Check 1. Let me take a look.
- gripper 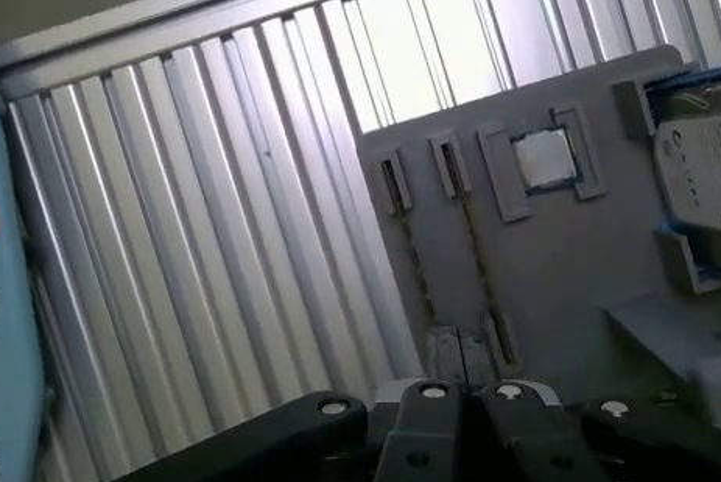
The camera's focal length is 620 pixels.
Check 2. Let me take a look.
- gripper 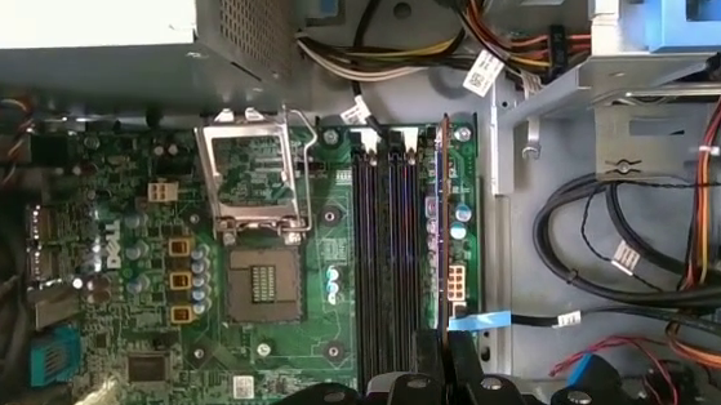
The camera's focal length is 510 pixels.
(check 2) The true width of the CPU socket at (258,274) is 4 centimetres.
